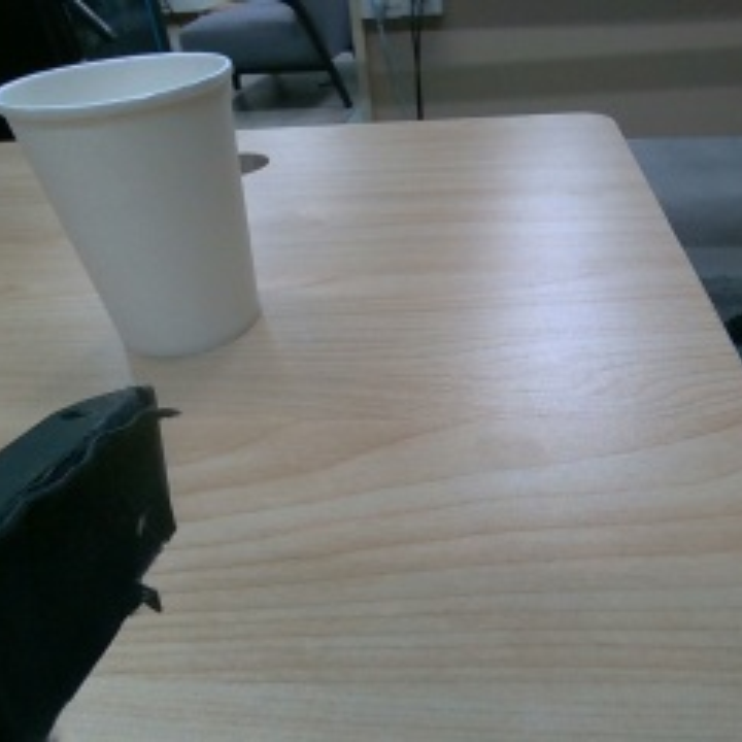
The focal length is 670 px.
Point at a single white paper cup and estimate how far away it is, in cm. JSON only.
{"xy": [143, 202], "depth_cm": 20.7}
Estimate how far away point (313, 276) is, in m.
0.29
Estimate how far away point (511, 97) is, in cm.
147.2
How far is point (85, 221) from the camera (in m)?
0.21
